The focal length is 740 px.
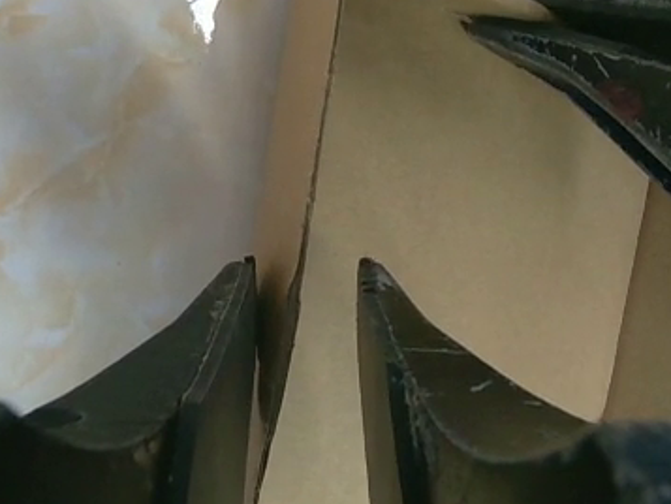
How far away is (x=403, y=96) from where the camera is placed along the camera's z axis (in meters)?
0.178

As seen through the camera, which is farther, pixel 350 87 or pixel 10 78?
pixel 350 87

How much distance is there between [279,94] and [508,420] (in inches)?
4.25

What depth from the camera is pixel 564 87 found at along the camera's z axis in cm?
16.2

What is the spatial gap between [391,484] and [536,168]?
0.141 meters

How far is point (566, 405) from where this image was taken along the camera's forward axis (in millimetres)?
227

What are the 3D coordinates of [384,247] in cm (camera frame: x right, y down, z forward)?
(1.2, -0.1, 18.4)

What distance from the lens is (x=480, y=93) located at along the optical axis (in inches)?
7.44

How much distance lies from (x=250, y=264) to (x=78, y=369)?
4.5cm

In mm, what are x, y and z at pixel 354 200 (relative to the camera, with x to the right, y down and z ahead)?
(4, -13, 177)

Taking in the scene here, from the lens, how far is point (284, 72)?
6.41 inches

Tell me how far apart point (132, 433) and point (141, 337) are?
0.321ft

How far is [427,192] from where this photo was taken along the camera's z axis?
0.613 ft

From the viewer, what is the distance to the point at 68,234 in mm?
149

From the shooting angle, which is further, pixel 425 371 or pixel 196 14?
pixel 196 14

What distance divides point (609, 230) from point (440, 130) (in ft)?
0.231

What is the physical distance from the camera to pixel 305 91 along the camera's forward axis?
15.3 cm

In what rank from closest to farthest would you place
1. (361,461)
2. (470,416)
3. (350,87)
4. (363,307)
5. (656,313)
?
(470,416) → (363,307) → (350,87) → (361,461) → (656,313)

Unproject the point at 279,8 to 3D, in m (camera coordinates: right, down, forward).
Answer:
(-0.013, -0.055, 0.163)

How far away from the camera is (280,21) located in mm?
164

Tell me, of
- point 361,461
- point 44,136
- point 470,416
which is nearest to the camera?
point 470,416

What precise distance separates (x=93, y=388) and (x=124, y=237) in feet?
0.248

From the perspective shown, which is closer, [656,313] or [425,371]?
[425,371]
